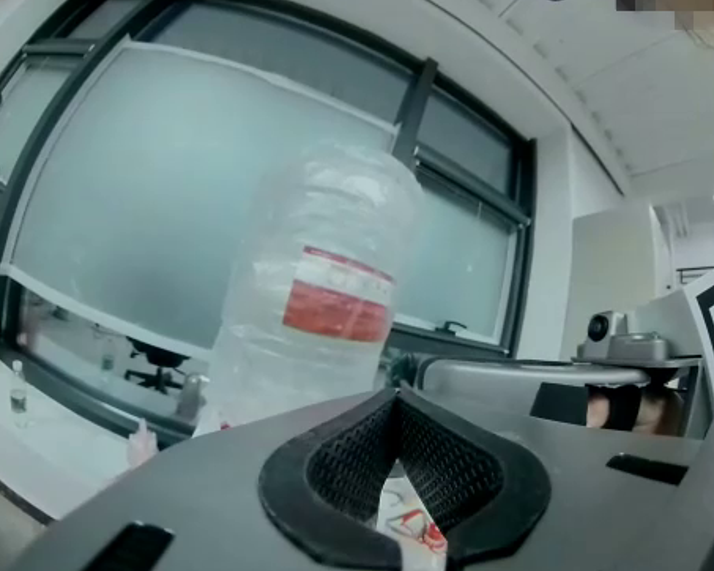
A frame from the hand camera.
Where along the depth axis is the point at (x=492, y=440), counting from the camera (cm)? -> 5.9
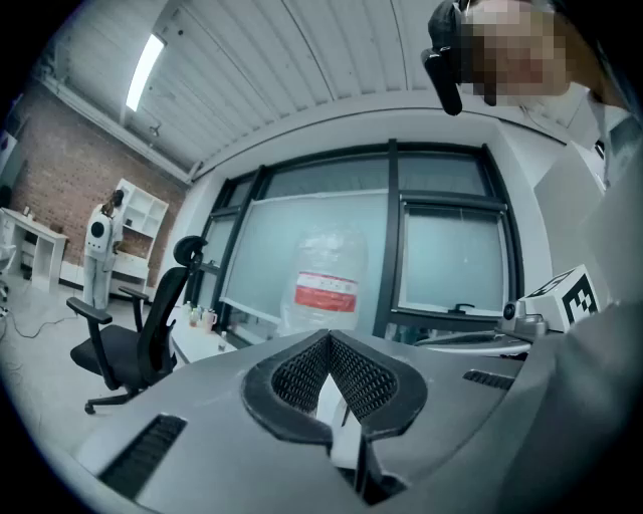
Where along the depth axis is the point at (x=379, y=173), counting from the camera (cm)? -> 120.3
